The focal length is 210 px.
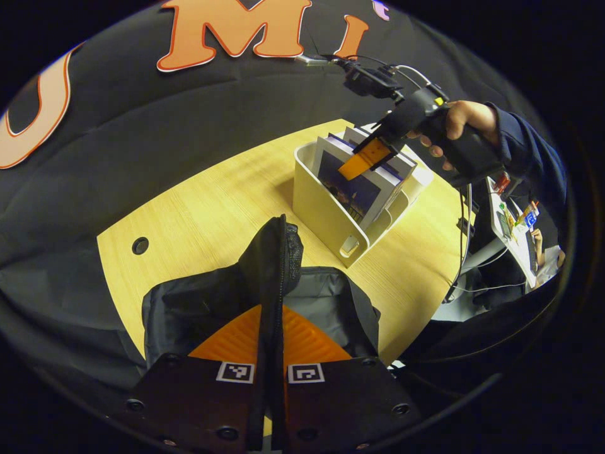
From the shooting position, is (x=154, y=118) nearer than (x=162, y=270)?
Yes

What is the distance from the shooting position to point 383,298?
0.415 metres

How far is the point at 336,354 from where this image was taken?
3.20 inches

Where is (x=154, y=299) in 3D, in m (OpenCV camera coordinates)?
(-0.272, 0.158, 0.279)

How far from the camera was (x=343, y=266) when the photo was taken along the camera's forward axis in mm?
449

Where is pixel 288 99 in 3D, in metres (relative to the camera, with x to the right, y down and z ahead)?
(-0.024, -0.460, 0.521)

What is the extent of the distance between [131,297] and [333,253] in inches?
20.03

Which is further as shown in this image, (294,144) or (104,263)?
(294,144)

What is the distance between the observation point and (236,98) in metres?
0.397

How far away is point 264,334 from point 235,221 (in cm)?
42.1

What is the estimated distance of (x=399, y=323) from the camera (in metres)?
0.383

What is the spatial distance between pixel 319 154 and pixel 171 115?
34.2 centimetres

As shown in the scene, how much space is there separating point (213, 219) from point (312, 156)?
0.973 ft

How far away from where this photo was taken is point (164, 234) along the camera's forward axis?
1.417ft

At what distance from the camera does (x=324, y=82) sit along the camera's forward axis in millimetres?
540

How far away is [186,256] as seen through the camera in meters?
0.409

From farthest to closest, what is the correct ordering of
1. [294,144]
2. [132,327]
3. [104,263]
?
[294,144] > [104,263] > [132,327]

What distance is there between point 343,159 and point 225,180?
38.6cm

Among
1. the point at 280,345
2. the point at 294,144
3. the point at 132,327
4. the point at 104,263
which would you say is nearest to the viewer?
the point at 280,345

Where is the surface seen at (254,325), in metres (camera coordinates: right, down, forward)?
(-0.026, 0.067, 0.104)

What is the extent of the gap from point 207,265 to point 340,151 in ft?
1.232

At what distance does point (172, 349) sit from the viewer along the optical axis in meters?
0.231

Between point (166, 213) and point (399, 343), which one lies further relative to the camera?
point (166, 213)
